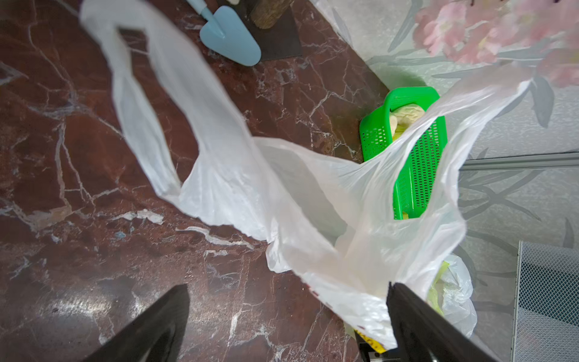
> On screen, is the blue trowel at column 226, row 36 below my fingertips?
no
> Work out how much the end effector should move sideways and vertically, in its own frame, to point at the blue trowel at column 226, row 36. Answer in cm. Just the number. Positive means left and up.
(9.8, 13.2)
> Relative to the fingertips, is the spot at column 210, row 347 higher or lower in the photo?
lower
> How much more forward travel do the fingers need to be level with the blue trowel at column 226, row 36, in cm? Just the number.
32.1
